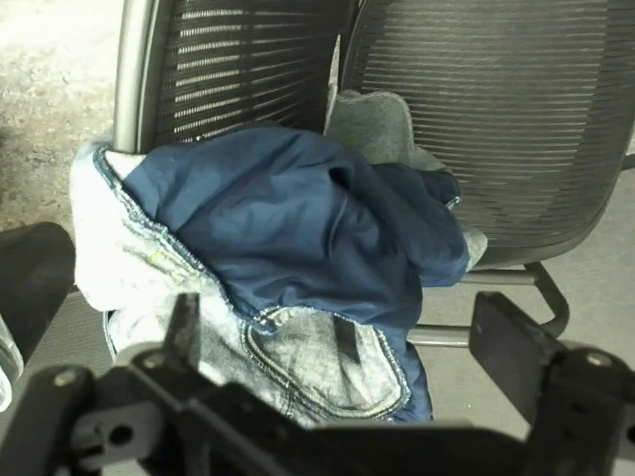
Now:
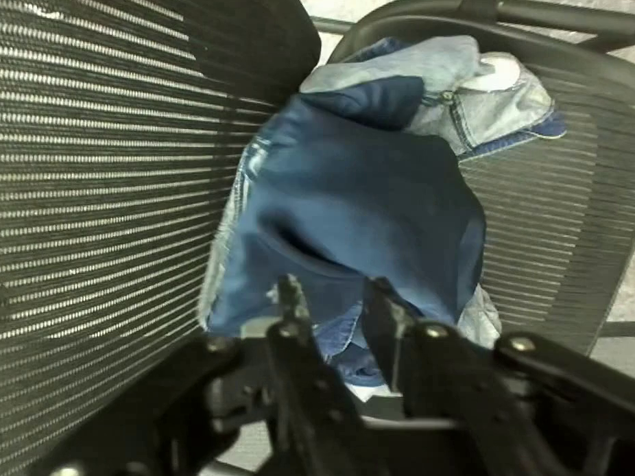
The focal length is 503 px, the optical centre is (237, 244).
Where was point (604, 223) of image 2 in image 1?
[620, 63]
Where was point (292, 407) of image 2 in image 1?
on the gripper
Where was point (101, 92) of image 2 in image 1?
[248, 29]
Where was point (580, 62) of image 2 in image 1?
out of view
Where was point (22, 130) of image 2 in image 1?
[213, 69]
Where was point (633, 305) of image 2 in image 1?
out of view
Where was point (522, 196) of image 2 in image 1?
[544, 52]
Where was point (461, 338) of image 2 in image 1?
on the gripper
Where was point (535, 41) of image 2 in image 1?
out of view
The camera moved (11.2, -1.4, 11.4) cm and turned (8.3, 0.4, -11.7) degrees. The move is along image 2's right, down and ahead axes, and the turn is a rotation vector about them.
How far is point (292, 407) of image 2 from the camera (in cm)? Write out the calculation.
In image 1: it moves with the camera, so can't triangulate
Depth ~ 9.2 cm
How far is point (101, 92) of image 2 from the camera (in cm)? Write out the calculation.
In image 1: (248, 29)
Lens distortion: small
With the camera's turn undone = (248, 29) rotated by (-8.3, -0.4, 11.7) degrees = (278, 116)
Disparity in x = 278 - 101 = 177 px
Pixels from centre = 278 - 237 = 41 px
Depth = (focal length * move right - pixels from centre * move ahead) / disparity = (503 * 11.2 - 41 * 11.4) / 177 = (5633.6 - 467.4) / 177 = 5166.2 / 177 = 29.2 cm
